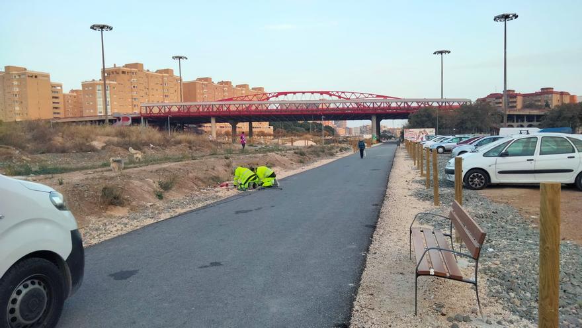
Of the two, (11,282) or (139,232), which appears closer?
(11,282)

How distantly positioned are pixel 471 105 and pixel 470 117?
2.87 metres

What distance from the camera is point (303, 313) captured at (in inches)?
163

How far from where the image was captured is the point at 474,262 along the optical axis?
5828mm

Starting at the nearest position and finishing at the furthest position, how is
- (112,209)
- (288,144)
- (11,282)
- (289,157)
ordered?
1. (11,282)
2. (112,209)
3. (289,157)
4. (288,144)

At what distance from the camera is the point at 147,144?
117ft

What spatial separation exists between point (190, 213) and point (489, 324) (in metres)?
7.37

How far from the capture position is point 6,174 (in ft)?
48.6

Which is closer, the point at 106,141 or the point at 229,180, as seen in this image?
the point at 229,180

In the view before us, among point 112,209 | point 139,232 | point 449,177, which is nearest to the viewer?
point 139,232

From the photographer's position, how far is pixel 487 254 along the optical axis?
601 centimetres

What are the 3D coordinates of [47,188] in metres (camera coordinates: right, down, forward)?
(-2.26, 0.23, 3.88)

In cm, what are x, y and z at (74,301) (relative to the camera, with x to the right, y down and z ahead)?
(-233, 147, 451)

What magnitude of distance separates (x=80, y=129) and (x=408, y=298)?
37.8 meters

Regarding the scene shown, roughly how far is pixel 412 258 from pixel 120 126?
41674 mm

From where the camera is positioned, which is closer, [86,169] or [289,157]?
[86,169]

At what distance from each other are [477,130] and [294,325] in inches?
2700

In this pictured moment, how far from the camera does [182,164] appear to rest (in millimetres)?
18484

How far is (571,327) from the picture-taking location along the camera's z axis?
377cm

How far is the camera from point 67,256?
149 inches

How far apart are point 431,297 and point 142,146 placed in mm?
33177

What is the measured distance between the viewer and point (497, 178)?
12.3 m

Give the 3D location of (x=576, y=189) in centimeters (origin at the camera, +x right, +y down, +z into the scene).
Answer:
(796, 72, 1168)
